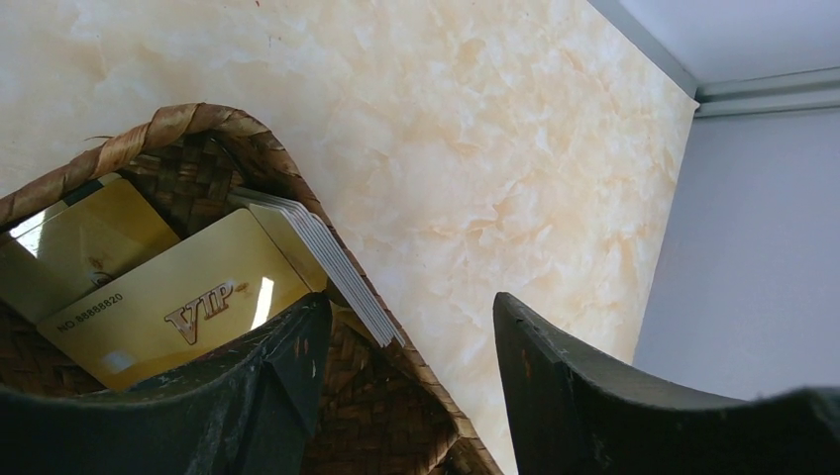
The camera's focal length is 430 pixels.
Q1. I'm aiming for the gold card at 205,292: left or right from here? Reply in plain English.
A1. Looks like left.

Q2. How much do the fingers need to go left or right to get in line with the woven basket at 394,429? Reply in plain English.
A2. That's 0.3 in to the left.

